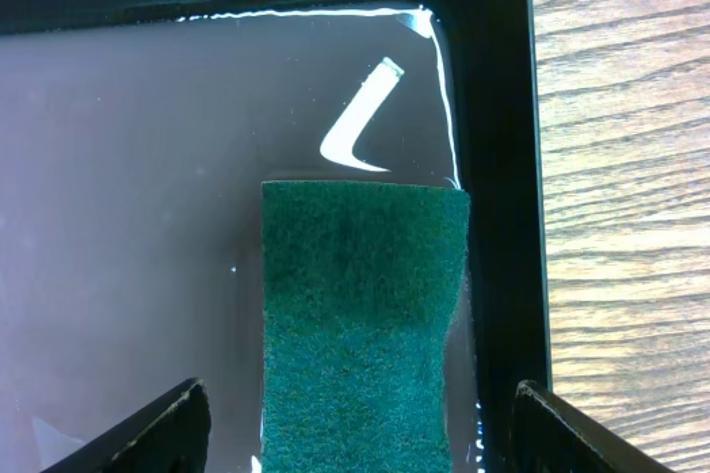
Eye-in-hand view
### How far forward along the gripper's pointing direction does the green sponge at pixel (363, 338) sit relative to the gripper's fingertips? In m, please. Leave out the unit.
0.027

